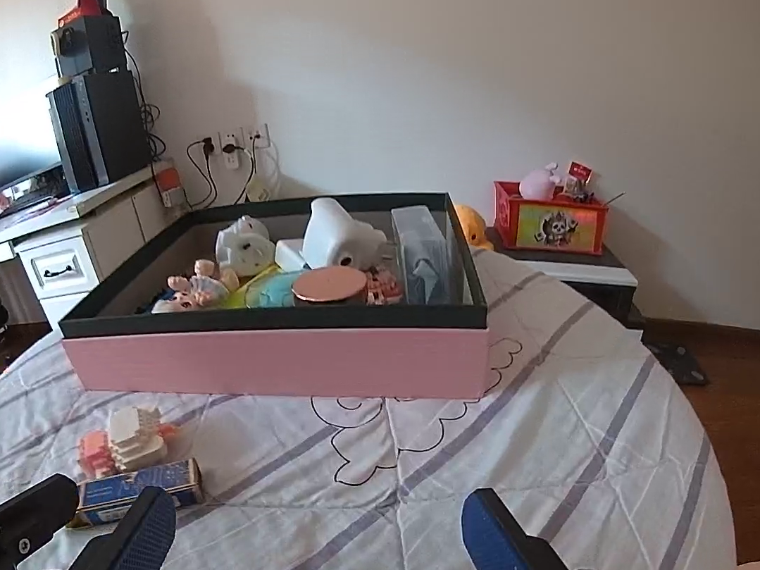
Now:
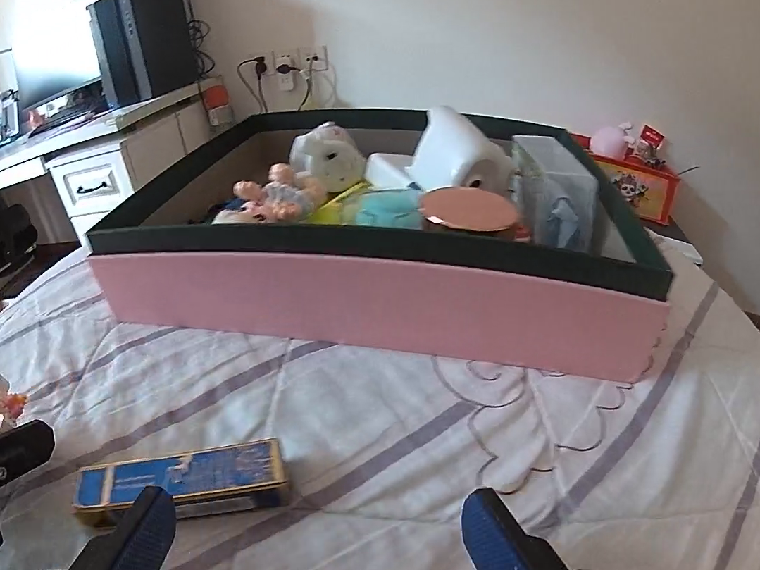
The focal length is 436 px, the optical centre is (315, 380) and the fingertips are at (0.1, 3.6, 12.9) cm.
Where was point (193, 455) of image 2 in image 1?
[138, 472]
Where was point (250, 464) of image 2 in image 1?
[174, 475]
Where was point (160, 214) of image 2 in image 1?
[114, 304]
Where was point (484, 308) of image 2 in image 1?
[340, 357]
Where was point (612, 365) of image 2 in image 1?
[456, 386]
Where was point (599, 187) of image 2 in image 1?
[461, 243]
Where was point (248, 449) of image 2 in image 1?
[174, 466]
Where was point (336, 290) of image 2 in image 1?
[235, 355]
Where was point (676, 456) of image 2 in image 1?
[509, 447]
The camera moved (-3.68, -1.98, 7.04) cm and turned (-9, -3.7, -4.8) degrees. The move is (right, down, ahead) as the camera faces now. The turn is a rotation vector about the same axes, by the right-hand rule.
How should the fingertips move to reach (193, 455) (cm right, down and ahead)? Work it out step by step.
In image 1: (138, 472)
Lens distortion: too large to triangulate
Depth ≈ 14.9 cm
Right of the camera = (x − centre x) × depth / focal length = (193 − 315) × 14.9 / 436 = -4.2 cm
Down from the camera = (y − centre y) × depth / focal length = (455 − 380) × 14.9 / 436 = 2.6 cm
Offset = (right, down, depth) − fingertips = (-4.2, 2.6, 14.9) − (0.1, 3.6, 12.9) = (-4.3, -1.0, 2.0) cm
Between the fingers? no
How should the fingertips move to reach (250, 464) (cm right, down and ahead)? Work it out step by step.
In image 1: (174, 475)
Lens distortion: small
Without the rotation = (174, 475) rotated by (9, 3.7, 4.8) degrees = (203, 394)
Parallax in y = 394 − 464 = -70 px
Pixels from centre = 394 − 380 = 14 px
Depth = (focal length × move down − pixels from centre × move ahead) / parallax = (436 × (-1.98) − 14 × 7.04) / (-70) = (-863.28 − 98.56) / (-70) = -961.84 / (-70) = 13.7 cm
Right of the camera = (x − centre x) × depth / focal length = (250 − 315) × 13.7 / 436 = -2.0 cm
Down from the camera = (y − centre y) × depth / focal length = (464 − 380) × 13.7 / 436 = 2.6 cm
Offset = (right, down, depth) − fingertips = (-2.0, 2.6, 13.7) − (0.1, 3.6, 12.9) = (-2.1, -1.0, 0.8) cm
Between the fingers? maybe
